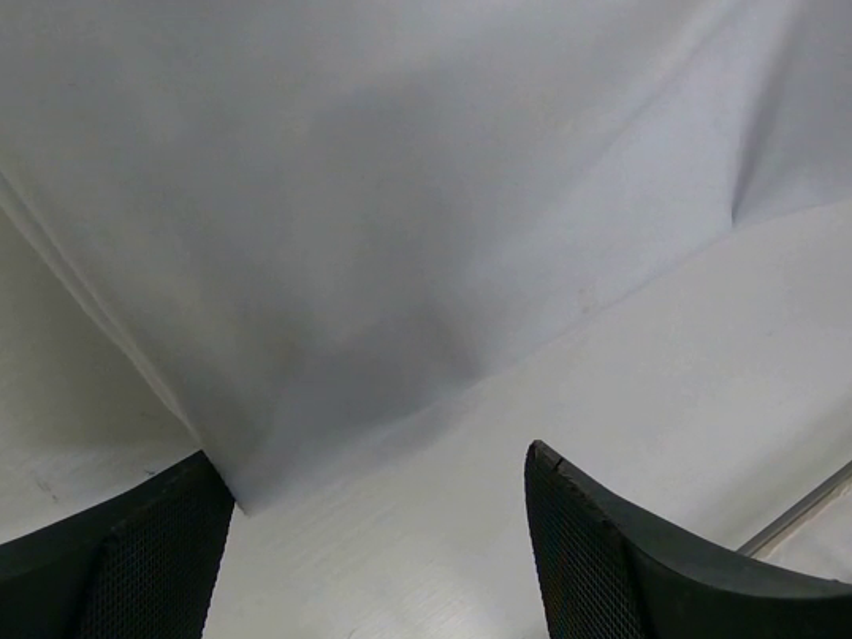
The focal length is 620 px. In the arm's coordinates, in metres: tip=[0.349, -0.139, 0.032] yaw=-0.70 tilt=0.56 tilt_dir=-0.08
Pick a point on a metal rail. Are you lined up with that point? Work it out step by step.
Metal rail: at (822, 494)
Going straight down, the gripper lands at: (350, 413)
Offset right in the image ≈ 0.308 m
Offset up in the image ≈ -0.167 m
Image right, in the arm's axes = (cos(yaw), sin(yaw)) = (cos(-0.70), sin(-0.70)) = (0.765, -0.644)
Image up, in the arm's axes = (-sin(yaw), cos(yaw)) = (0.644, 0.765)
Move = offset right * image right + offset up * image up = 0.308 * (0.765, -0.644) + (-0.167) * (0.644, 0.765) = (0.128, -0.326) m
Target = tip + move = (0.349, -0.139) + (0.128, -0.326) = (0.477, -0.465) m
Distance to move = sqrt(0.128^2 + (-0.326)^2) = 0.350 m
Lined up (within 0.02 m)? 0.350 >= 0.02, so no
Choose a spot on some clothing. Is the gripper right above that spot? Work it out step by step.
Clothing: at (371, 200)
Going straight down, the gripper lands at: (350, 413)
Offset right in the image ≈ 0.008 m
Offset up in the image ≈ 0.055 m
Image right, in the arm's axes = (cos(yaw), sin(yaw)) = (cos(-0.70), sin(-0.70)) = (0.765, -0.644)
Image up, in the arm's axes = (-sin(yaw), cos(yaw)) = (0.644, 0.765)
Move = offset right * image right + offset up * image up = 0.008 * (0.765, -0.644) + 0.055 * (0.644, 0.765) = (0.042, 0.037) m
Target = tip + move = (0.349, -0.139) + (0.042, 0.037) = (0.391, -0.102) m
Distance to move = sqrt(0.042^2 + 0.037^2) = 0.056 m
Lined up (within 0.02 m)? 0.056 >= 0.02, so no
